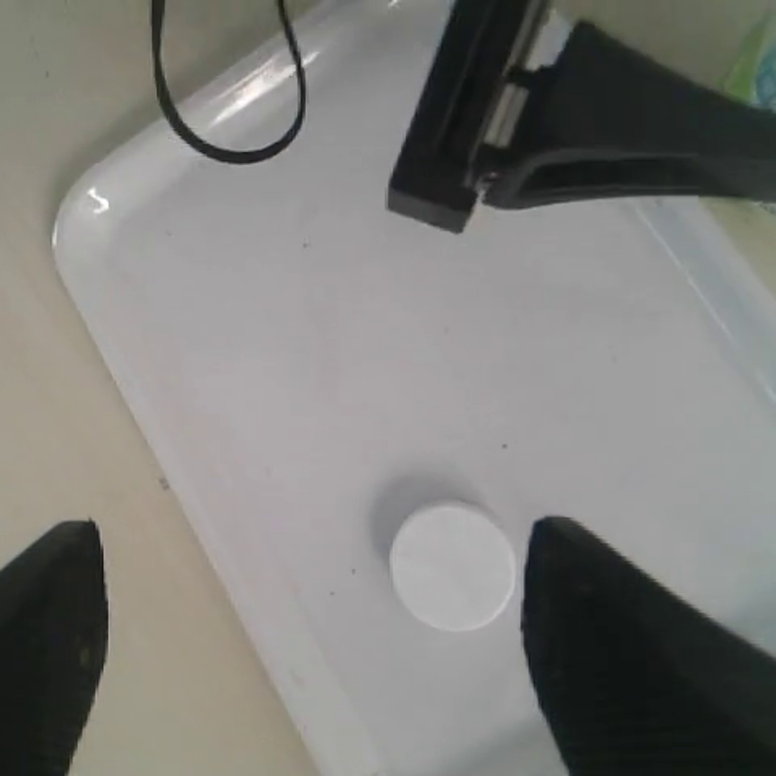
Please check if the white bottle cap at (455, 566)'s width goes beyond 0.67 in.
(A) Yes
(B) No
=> A
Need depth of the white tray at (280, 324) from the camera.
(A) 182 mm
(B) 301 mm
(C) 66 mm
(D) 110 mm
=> B
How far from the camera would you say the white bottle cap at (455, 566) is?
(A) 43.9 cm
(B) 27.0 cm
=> B
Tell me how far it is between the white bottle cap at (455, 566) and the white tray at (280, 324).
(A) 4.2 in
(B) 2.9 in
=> A
